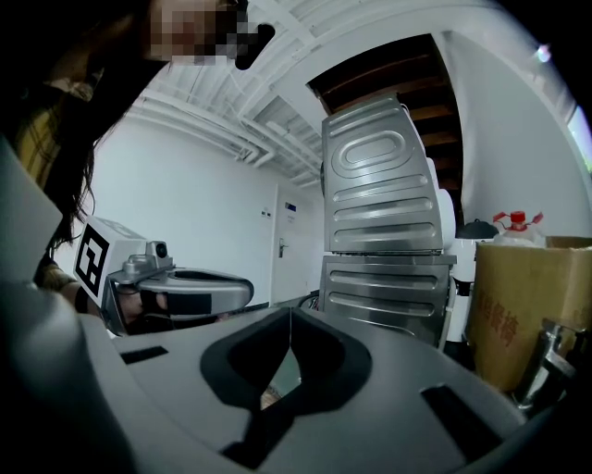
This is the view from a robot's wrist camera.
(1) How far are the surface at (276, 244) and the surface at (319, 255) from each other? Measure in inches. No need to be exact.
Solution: Approximately 48 inches.
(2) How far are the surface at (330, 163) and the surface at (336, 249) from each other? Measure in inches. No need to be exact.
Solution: Approximately 17 inches.
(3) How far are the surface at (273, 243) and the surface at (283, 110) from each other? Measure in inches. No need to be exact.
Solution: Approximately 73 inches.
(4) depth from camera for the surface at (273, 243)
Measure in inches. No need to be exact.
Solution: Around 87 inches.
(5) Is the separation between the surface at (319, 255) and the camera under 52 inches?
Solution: No
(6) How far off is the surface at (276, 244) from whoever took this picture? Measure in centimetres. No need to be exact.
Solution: That's 226 centimetres.
